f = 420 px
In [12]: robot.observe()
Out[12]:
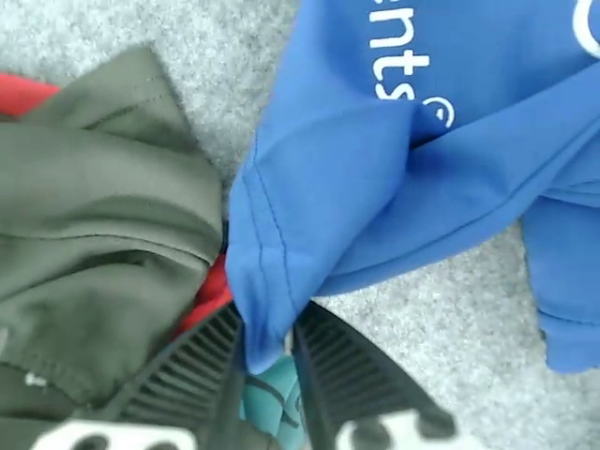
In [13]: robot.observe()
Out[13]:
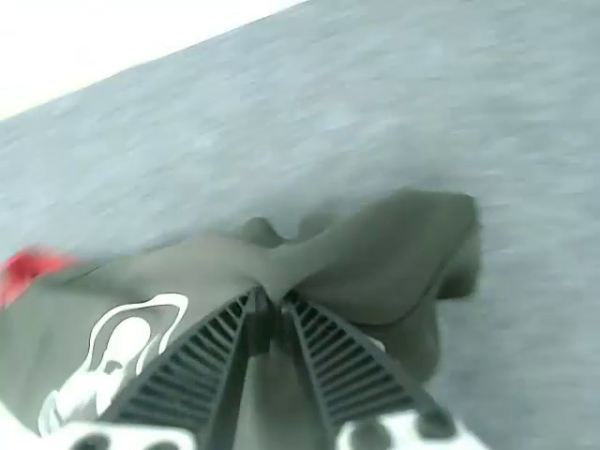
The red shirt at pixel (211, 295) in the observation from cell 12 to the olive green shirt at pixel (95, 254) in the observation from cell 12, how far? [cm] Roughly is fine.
4

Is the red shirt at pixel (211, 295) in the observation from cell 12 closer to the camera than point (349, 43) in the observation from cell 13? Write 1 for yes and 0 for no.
1

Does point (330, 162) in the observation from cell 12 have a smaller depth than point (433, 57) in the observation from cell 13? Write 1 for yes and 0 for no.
1

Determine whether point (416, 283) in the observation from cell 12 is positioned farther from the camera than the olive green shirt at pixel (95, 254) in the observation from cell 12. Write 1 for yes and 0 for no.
1

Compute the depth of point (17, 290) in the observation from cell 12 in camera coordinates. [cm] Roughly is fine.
12

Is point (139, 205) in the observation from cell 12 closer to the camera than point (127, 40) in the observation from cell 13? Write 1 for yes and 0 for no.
1

